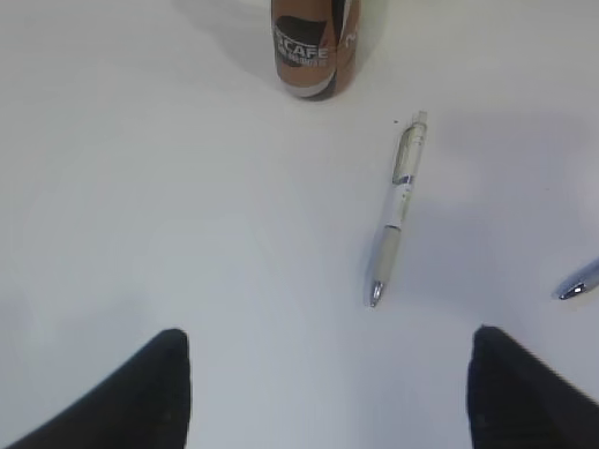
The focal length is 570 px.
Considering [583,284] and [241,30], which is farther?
[241,30]

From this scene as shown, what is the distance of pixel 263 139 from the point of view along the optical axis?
41.0 centimetres

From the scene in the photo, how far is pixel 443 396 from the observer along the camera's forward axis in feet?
1.134

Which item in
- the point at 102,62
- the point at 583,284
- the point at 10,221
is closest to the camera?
the point at 583,284

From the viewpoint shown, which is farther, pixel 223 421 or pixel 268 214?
pixel 268 214

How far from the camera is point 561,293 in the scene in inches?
14.38

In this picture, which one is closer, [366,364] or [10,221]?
[366,364]

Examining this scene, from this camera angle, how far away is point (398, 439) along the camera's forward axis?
0.337 meters

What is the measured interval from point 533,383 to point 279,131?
0.337 m

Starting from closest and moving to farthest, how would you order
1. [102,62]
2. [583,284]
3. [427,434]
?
[427,434] < [583,284] < [102,62]

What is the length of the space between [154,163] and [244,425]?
0.616 feet

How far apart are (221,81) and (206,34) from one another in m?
0.045

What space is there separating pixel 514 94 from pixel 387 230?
150mm

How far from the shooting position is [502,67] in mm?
427

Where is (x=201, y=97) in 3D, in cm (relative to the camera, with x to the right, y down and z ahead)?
(-7.2, -9.4, 42.2)

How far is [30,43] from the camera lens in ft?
1.450

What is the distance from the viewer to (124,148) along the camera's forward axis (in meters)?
0.409

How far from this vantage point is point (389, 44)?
436 millimetres

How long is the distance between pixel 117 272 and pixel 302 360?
134 mm

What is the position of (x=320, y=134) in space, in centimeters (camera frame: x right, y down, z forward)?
(1.5, -6.5, 41.0)

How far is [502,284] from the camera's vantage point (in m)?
0.369

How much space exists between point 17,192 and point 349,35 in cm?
24.8

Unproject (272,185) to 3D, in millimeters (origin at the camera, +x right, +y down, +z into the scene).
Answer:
(-19, -27, 397)
